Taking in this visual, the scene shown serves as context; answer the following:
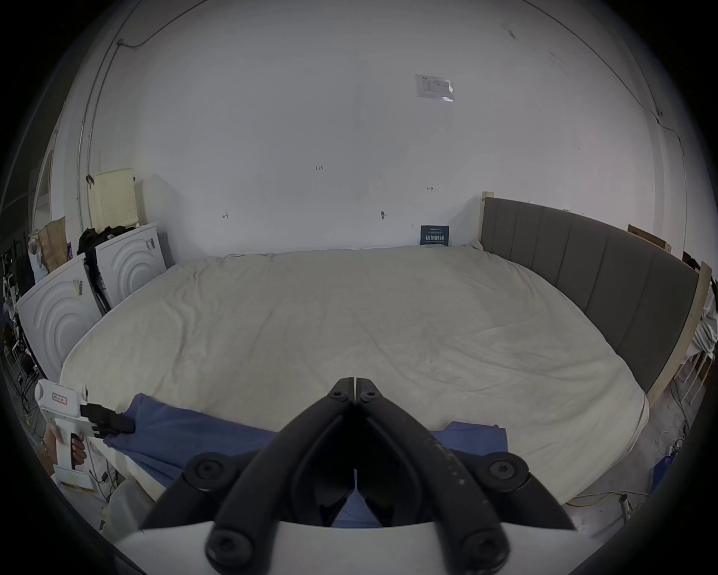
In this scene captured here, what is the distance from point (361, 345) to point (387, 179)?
955 millimetres

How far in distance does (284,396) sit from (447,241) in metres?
1.191

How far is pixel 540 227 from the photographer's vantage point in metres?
0.579

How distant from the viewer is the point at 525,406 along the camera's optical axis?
25.5cm

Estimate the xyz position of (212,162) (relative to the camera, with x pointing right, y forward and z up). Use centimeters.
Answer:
(-92.5, 97.3, 78.9)

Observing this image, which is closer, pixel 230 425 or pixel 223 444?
pixel 223 444

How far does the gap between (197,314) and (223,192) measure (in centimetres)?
91.6

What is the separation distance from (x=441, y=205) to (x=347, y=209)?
1.774 ft

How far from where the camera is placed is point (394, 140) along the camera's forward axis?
0.960 metres

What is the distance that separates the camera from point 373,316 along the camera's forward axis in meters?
0.537

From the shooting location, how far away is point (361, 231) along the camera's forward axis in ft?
3.879

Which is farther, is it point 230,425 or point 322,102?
point 322,102

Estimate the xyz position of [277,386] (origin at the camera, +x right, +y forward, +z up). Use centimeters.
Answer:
(-15.0, 34.4, -18.0)

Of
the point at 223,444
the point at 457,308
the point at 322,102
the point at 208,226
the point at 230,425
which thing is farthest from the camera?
the point at 208,226

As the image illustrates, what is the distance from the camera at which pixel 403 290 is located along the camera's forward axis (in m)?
0.655

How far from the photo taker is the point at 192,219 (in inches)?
44.37

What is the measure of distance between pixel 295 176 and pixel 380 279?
0.786 meters

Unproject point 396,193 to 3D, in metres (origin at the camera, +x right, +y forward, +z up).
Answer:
(0.207, 1.089, 0.523)

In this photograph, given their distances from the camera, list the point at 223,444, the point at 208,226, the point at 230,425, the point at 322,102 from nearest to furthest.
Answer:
1. the point at 223,444
2. the point at 230,425
3. the point at 322,102
4. the point at 208,226

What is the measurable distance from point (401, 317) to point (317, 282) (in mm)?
347

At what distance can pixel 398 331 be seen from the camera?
47.6cm

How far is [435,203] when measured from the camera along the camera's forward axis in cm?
110.5

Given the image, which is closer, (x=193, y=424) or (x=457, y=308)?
(x=193, y=424)
